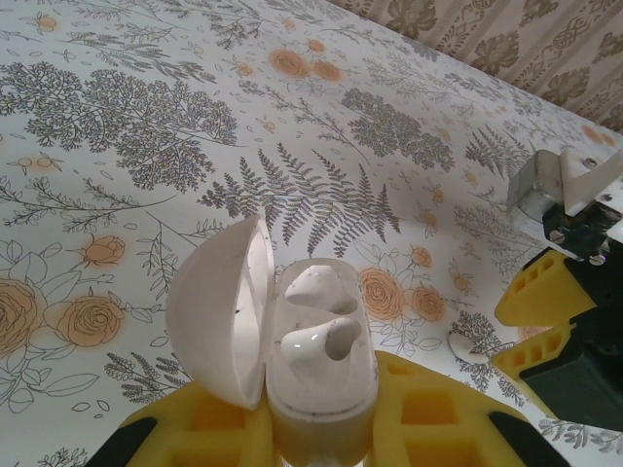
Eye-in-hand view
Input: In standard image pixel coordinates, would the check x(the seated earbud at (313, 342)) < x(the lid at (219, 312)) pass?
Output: no
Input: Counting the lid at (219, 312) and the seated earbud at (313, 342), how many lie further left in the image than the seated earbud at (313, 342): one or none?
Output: one
